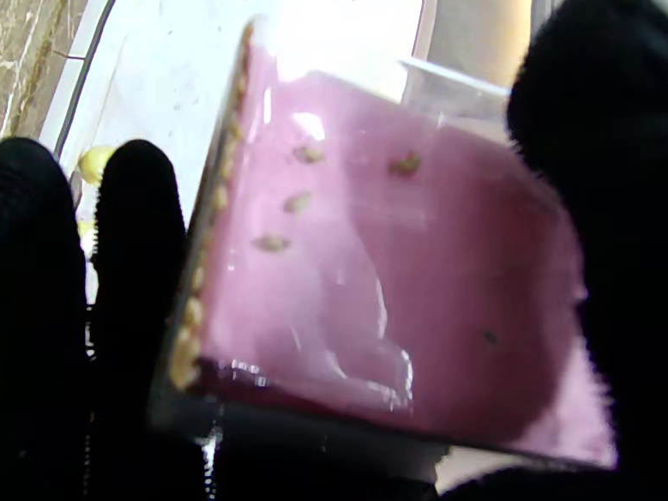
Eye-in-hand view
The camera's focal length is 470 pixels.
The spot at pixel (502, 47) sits 21.8 inches from the camera.
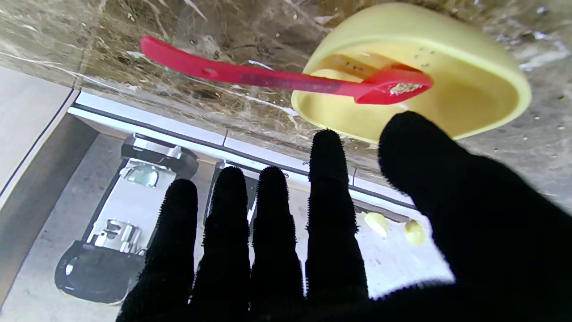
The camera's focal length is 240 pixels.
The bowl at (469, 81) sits 4.7 inches from the camera.
